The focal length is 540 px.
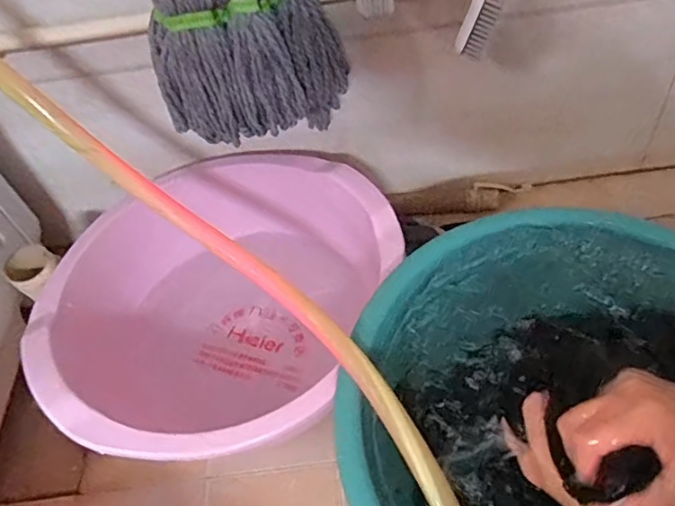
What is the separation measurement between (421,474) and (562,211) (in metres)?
0.316

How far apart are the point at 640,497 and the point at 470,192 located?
0.582 metres

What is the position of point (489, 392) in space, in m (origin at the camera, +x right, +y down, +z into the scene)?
(0.137, 0.126, 0.480)

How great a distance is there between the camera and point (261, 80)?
0.544 m

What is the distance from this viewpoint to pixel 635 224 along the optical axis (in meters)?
0.552

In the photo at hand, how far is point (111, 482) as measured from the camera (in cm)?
64.4

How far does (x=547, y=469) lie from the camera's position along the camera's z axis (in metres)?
0.358

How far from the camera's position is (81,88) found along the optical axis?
0.684m

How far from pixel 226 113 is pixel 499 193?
443 millimetres

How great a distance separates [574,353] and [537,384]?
0.047 m

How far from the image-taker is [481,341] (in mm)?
511

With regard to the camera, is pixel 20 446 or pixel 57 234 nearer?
pixel 20 446

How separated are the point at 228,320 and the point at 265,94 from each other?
1.055 feet

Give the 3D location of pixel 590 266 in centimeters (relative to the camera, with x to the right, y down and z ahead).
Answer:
(25.7, 1.4, 53.3)

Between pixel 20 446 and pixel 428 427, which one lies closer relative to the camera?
pixel 428 427

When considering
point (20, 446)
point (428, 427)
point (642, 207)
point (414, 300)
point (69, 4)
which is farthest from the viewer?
point (642, 207)

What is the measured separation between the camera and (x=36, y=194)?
2.629 feet

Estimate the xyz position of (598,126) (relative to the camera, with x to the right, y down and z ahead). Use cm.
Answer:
(39.2, -19.1, 79.0)

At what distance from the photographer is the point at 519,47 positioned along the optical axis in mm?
669

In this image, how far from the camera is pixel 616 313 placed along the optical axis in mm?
503

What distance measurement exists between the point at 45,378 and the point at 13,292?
0.176 metres

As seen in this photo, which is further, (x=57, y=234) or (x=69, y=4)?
(x=57, y=234)

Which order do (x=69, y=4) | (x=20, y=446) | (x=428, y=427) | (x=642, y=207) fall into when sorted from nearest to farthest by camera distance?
(x=428, y=427) < (x=69, y=4) < (x=20, y=446) < (x=642, y=207)
